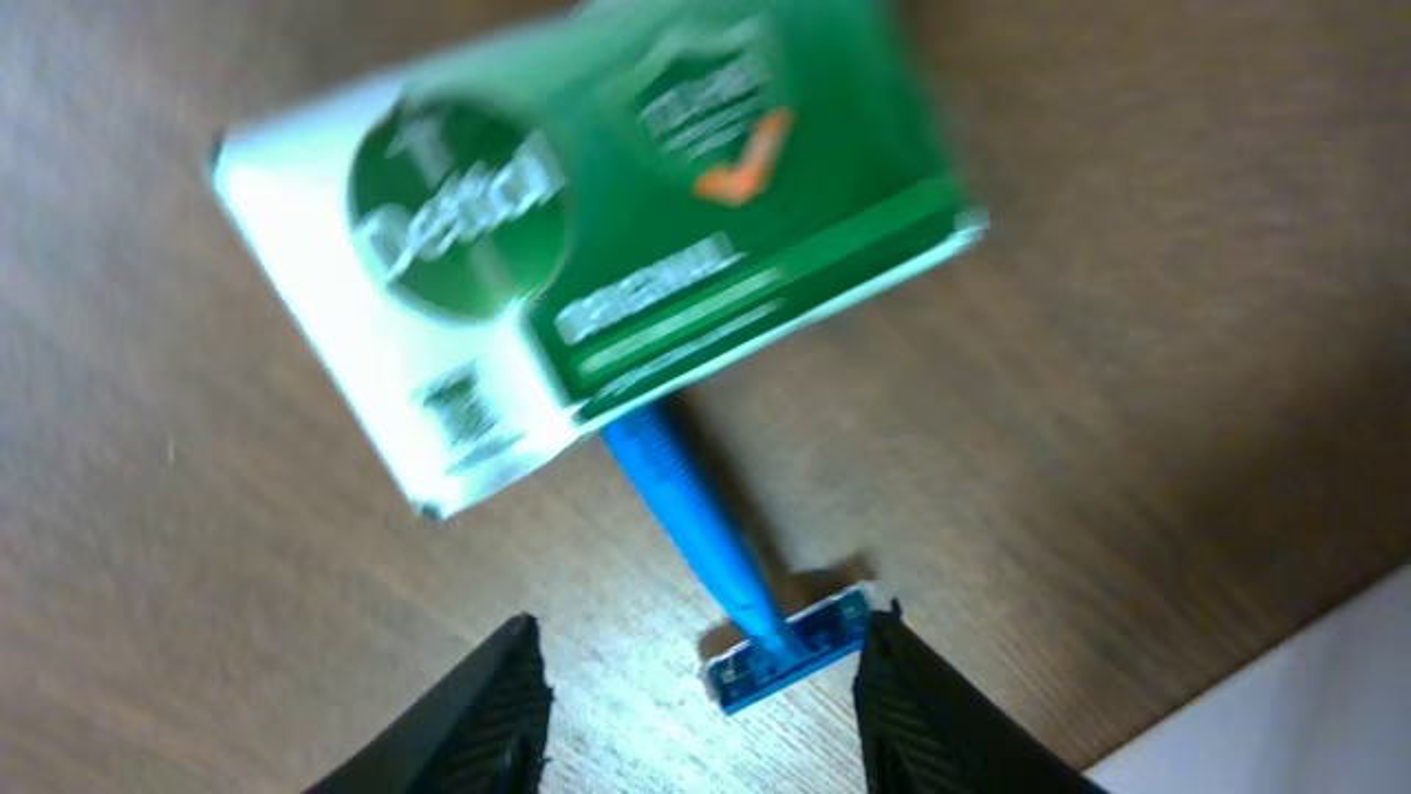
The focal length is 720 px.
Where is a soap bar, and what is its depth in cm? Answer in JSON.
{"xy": [589, 199], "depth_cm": 8.8}
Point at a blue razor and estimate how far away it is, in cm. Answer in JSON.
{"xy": [790, 647], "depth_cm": 14.9}
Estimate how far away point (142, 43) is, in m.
0.11
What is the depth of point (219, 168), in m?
0.09
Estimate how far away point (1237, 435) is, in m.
0.15
